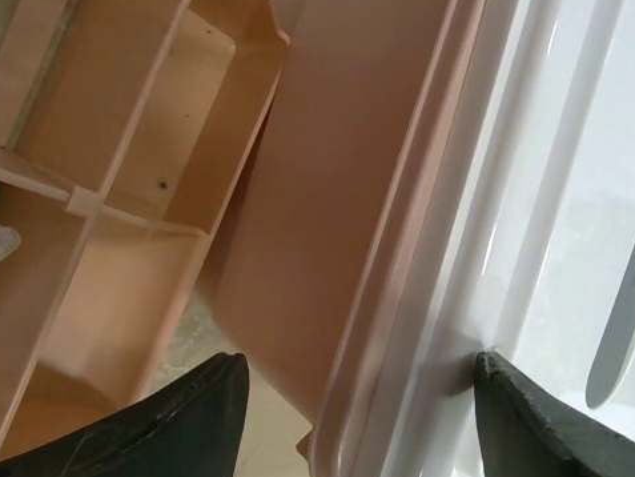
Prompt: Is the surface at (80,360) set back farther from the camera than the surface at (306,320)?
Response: Yes.

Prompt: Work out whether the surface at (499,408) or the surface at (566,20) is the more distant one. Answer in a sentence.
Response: It's the surface at (566,20).

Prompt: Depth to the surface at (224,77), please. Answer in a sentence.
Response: It's about 0.259 meters away.

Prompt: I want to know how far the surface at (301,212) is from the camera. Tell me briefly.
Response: 0.197 meters, roughly.

